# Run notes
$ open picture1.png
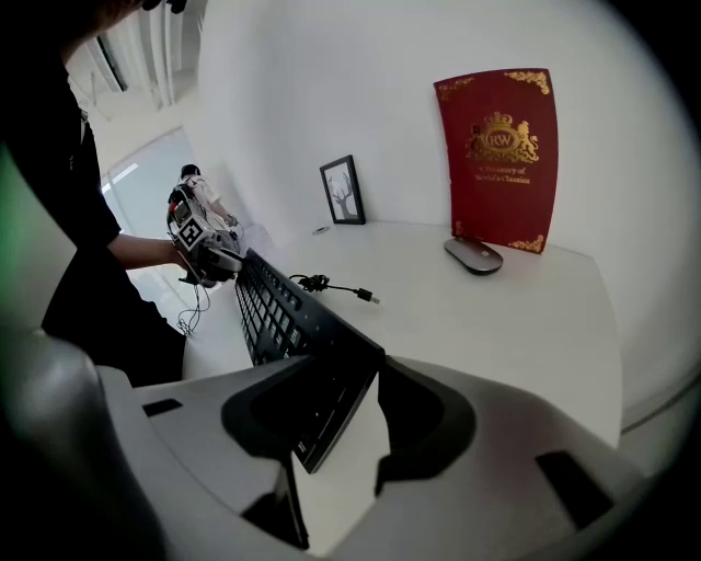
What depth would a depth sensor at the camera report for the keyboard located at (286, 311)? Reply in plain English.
Close to 129 millimeters.

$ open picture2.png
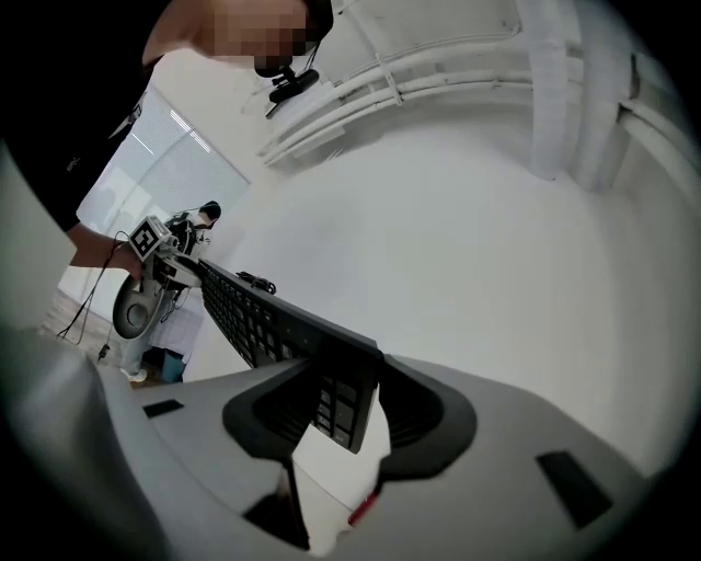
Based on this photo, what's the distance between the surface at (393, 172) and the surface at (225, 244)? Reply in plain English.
Approximately 2148 millimeters.

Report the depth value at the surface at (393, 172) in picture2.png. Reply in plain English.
806 millimeters.

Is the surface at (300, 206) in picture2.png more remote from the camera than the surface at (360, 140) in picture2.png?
No.

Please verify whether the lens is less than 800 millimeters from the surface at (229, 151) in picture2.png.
No.

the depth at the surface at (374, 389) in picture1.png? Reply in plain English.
Estimated at 136 millimeters.

